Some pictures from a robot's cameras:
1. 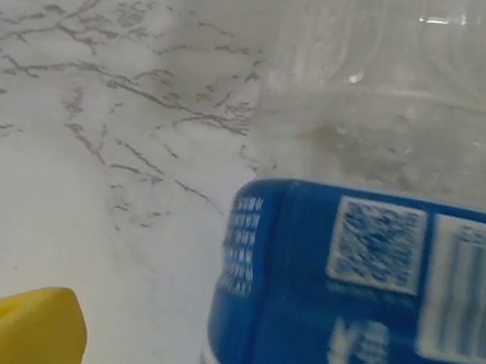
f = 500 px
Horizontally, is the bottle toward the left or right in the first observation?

right

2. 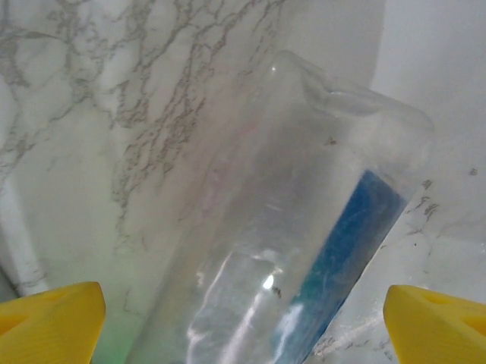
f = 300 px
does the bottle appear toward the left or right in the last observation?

right

